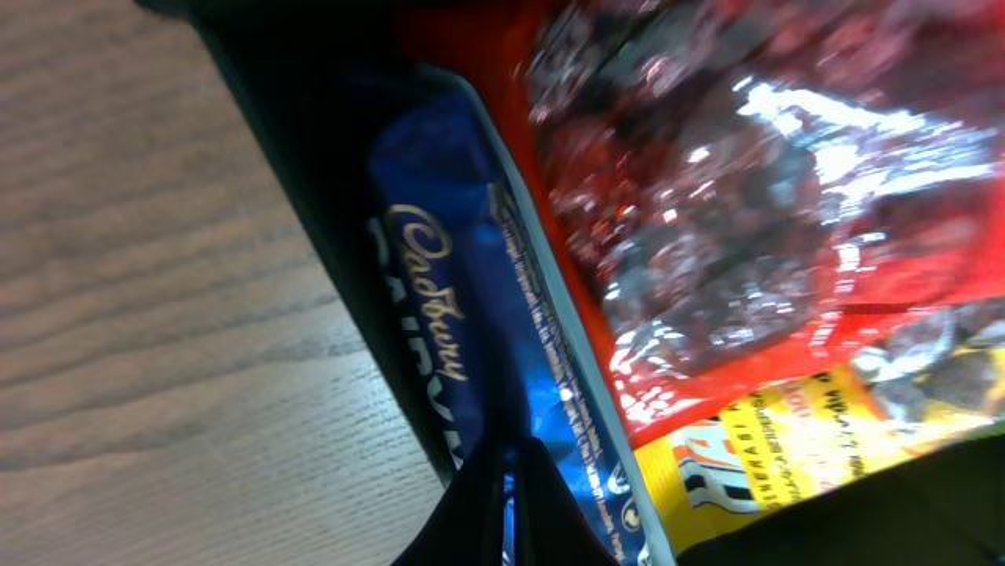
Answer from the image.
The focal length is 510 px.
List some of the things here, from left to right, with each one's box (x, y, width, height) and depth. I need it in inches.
- blue Cadbury chocolate bar: [369, 90, 276, 476], 3.4 in
- red transparent candy bag: [402, 0, 603, 445], 3.5 in
- yellow snack packet: [636, 313, 369, 240], 5.4 in

